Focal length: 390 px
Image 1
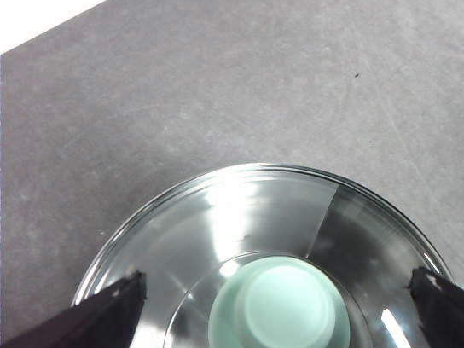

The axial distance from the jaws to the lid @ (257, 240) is 8.1 cm.
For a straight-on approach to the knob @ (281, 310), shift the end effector 0.0 cm left and 0.3 cm down.
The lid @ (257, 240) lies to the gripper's left.
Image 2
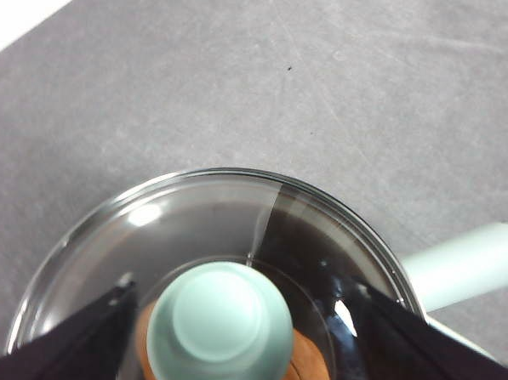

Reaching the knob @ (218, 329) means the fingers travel 0.8 cm left, 0.1 cm down and 1.7 cm back.
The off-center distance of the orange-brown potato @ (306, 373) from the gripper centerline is 2.4 cm right.
